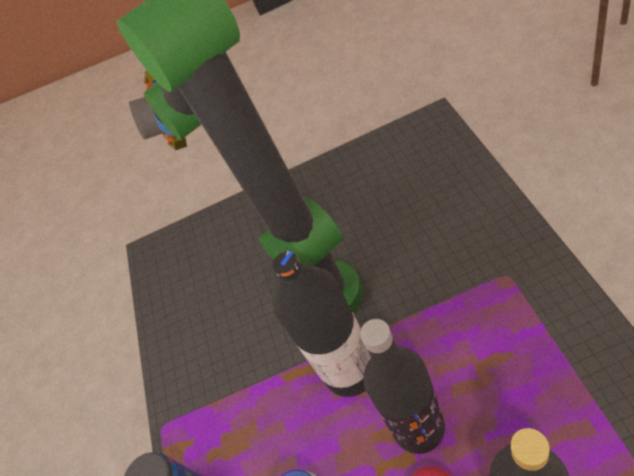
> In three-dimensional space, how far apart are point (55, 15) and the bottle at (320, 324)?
3.18 meters
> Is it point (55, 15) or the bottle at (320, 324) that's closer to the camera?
the bottle at (320, 324)
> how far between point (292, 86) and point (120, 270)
1.18 meters
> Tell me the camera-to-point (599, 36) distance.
2.03 meters
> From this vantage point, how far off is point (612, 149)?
2.01 meters
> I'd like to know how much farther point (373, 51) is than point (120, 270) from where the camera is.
0.36 meters
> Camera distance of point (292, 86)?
2.75 meters
